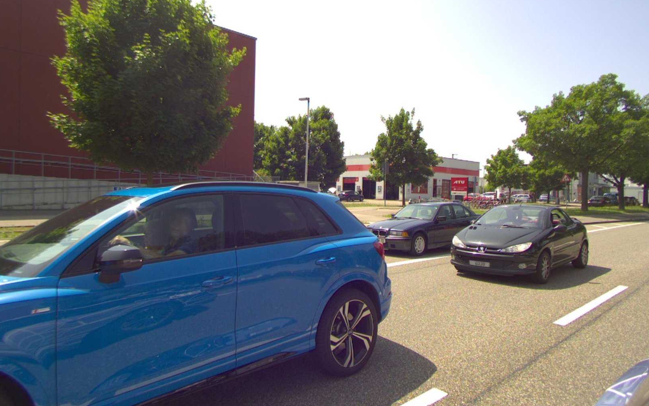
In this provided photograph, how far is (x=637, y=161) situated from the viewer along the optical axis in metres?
39.8

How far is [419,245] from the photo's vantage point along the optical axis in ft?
34.2

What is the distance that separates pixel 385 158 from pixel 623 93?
18.5 m

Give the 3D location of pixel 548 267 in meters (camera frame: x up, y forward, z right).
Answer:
(-1.09, 7.35, 3.94)

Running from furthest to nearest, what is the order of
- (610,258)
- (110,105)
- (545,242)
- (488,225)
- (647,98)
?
(647,98), (110,105), (610,258), (488,225), (545,242)

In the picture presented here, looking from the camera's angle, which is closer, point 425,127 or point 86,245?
point 86,245

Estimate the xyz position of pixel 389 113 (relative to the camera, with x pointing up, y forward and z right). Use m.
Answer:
(7.83, 36.47, 5.82)

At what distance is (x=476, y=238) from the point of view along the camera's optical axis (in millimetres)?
7750

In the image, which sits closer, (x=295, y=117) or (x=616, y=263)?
(x=616, y=263)

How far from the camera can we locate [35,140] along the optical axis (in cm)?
2003

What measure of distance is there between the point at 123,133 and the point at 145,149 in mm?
1173

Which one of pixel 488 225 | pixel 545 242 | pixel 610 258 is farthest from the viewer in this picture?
pixel 610 258

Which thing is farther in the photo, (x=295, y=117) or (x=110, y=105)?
(x=295, y=117)

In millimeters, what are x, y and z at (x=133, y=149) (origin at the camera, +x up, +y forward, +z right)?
(1482, 11243, -5552)

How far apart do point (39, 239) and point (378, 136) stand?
113 feet

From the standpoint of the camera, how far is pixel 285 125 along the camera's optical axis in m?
38.2

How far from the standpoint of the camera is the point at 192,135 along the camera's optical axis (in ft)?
40.9

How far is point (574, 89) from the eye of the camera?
108 ft

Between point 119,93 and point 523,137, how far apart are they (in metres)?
35.8

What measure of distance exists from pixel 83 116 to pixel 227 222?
11047 millimetres

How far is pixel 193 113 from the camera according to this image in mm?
12120

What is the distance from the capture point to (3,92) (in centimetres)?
1900

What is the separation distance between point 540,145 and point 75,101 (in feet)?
108
